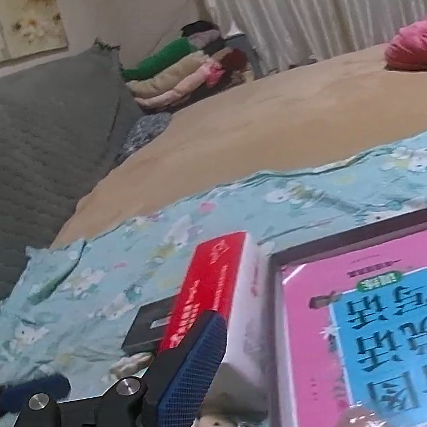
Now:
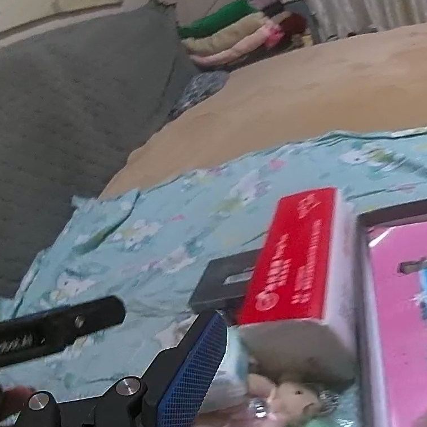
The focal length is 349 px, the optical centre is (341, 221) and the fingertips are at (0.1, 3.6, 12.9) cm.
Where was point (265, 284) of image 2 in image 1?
[178, 327]
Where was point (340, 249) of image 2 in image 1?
[246, 291]
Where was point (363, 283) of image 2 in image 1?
[274, 320]
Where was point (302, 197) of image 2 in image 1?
[215, 243]
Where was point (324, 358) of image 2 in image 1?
[236, 392]
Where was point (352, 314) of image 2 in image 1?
[259, 351]
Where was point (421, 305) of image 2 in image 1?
[329, 337]
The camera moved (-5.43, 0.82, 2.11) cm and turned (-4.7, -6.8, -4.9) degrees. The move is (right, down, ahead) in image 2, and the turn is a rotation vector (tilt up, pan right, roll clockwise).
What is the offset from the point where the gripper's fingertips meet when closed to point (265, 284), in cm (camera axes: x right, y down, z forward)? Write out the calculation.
Same point in image 1: (178, 327)
Lens distortion: too large to triangulate
Depth ≈ 26.7 cm
Right of the camera ≈ -5.9 cm
Down from the camera ≈ 5.0 cm
Offset = (right, down, depth) - fingertips = (-5.9, 5.0, 26.7) - (0.1, 3.6, 12.9) = (-6.0, 1.4, 13.8) cm
If I closed now, would that point be between the fingertips? no
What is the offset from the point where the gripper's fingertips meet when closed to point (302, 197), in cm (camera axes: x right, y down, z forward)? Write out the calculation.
Same point in image 1: (215, 243)
Lens distortion: too large to triangulate
Depth ≈ 36.1 cm
Right of the camera = (x - centre x) * depth / focal length = (302 - 341) * 36.1 / 349 = -4.0 cm
Down from the camera = (y - centre y) * depth / focal length = (197 - 221) * 36.1 / 349 = -2.5 cm
Offset = (right, down, depth) - fingertips = (-4.0, -2.5, 36.1) - (0.1, 3.6, 12.9) = (-4.1, -6.1, 23.2) cm
If I closed now, would that point be between the fingertips? no
